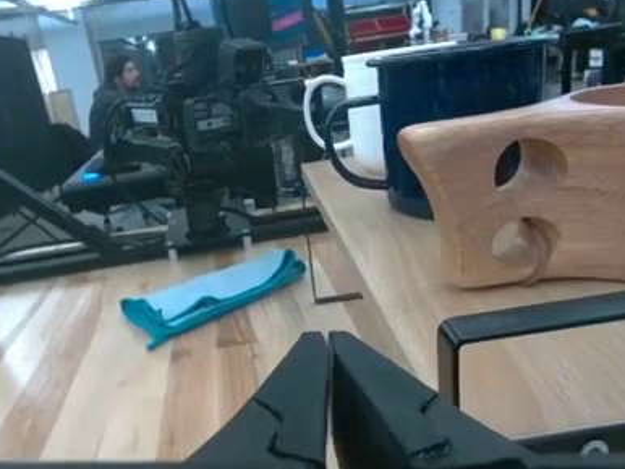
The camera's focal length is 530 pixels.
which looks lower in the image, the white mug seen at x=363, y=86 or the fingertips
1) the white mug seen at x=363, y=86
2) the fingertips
2
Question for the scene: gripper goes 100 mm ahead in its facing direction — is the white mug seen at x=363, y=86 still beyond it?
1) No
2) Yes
2
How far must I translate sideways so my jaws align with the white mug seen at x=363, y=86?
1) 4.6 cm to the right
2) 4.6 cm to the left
1
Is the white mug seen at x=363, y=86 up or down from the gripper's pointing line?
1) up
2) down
1
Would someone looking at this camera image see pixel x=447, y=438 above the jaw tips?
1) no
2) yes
1
